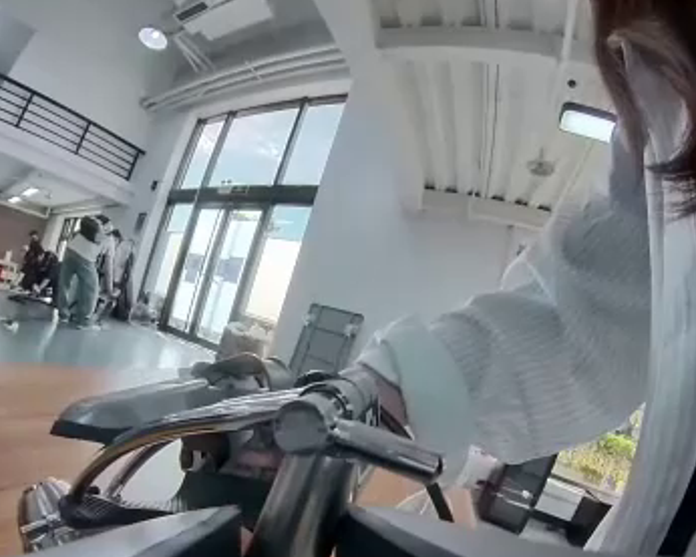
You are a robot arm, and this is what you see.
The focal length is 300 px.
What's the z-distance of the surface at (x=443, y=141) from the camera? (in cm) approx. 276.2 cm
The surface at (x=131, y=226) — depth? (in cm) approx. 536.8 cm
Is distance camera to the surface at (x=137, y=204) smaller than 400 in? yep
